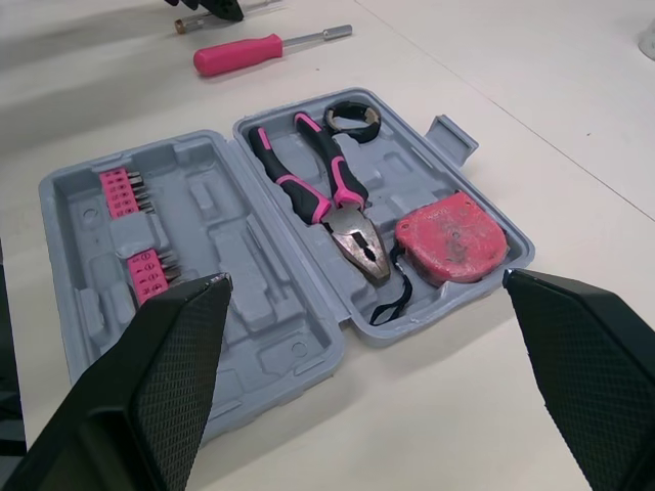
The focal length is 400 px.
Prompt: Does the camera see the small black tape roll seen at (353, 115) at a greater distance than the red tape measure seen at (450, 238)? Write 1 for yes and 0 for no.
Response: 1

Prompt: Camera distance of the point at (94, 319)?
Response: about 20.3cm

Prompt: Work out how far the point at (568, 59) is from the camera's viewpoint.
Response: about 42.5cm

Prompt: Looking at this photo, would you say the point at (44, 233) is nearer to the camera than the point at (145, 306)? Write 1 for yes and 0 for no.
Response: 0

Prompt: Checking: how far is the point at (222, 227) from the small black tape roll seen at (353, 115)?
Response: about 14.9cm

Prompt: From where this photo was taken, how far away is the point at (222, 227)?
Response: about 24.8cm

